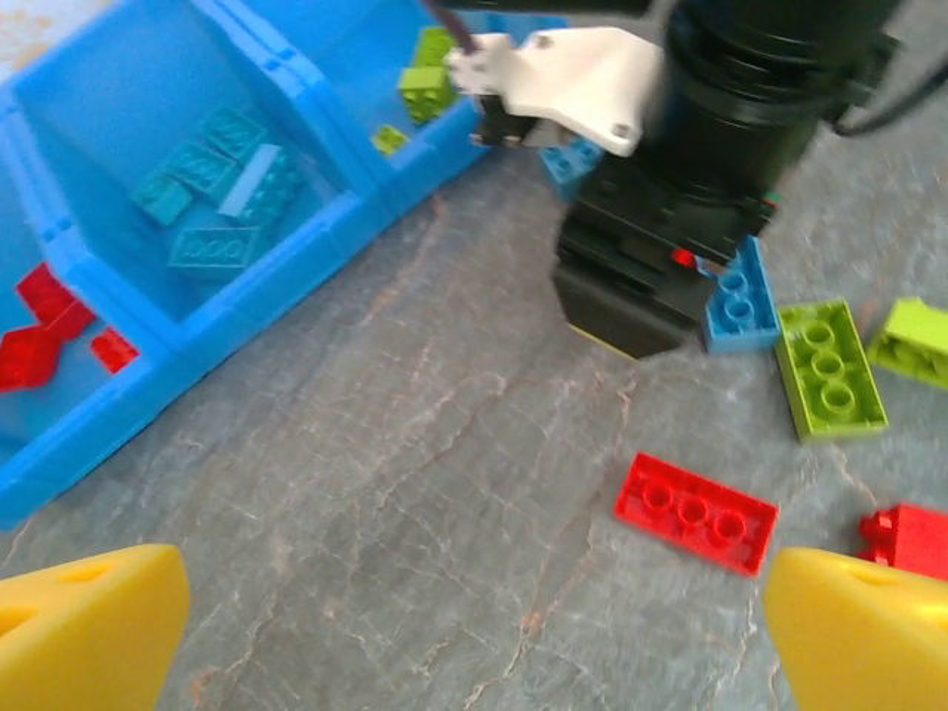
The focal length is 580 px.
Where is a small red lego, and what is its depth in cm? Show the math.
Location: (699, 514)
Edge pixels: (683, 547), (710, 479)
Size in the image = sqrt((710 - 683)**2 + (547 - 479)**2) = 73 px
Physical size ~ 3.3 cm
Distance from the camera = focal length * physical size / size in the image = 580 * 3.3 / 73 = 26.2 cm
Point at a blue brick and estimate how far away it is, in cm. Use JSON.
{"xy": [742, 322], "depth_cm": 28.7}
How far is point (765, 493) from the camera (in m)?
0.27
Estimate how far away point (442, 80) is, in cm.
39.8
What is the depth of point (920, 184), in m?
0.32
